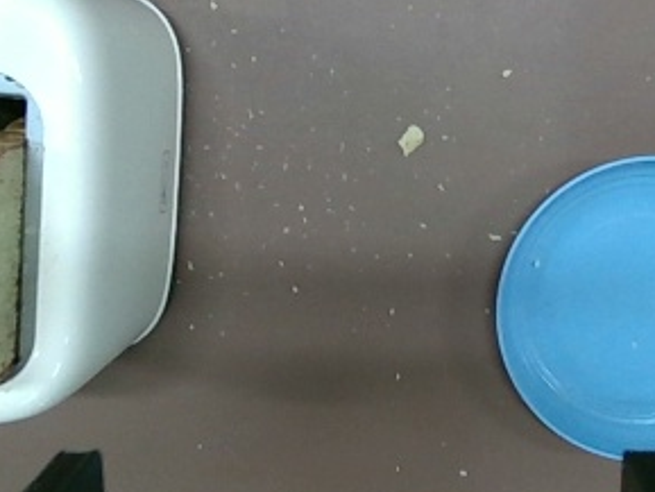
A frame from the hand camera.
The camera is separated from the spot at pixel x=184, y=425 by 24.1 inches.
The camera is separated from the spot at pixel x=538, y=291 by 22.3 inches.
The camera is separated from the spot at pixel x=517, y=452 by 23.4 inches.
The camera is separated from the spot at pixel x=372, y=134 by 22.2 inches.
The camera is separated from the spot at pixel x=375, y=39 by 21.8 inches.
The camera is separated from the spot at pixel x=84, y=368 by 18.1 inches.
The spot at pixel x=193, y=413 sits 24.1 inches from the camera.
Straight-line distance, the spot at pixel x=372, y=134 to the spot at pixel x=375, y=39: 2.4 inches.
